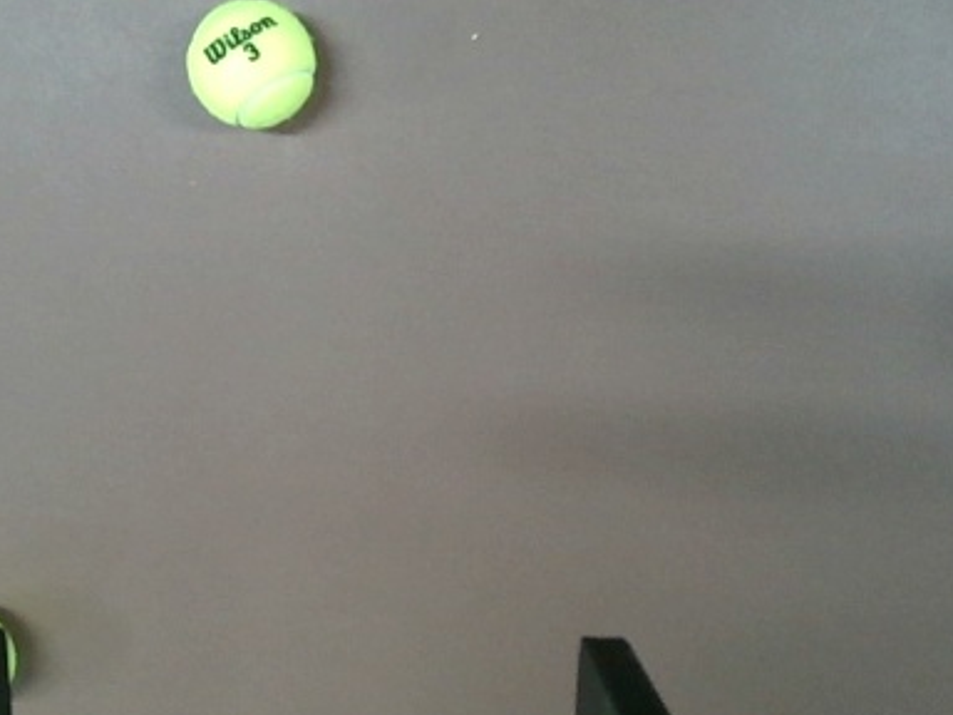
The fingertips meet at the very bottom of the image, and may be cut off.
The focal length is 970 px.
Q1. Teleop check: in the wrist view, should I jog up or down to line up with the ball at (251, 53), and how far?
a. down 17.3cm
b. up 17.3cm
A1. b.

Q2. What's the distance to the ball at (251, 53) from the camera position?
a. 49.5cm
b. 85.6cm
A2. a.

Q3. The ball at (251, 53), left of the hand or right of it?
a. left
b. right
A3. a.

